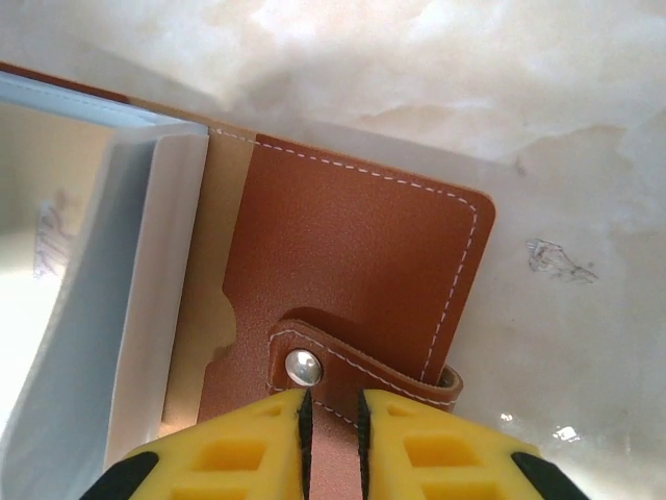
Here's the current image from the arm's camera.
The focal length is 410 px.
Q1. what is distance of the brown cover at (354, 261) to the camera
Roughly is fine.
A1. 9 centimeters

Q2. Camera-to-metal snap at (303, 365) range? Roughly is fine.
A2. 9 centimeters

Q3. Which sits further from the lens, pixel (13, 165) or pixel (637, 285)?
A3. Pixel (13, 165)

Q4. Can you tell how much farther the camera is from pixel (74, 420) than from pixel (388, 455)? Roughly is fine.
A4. 3 centimeters

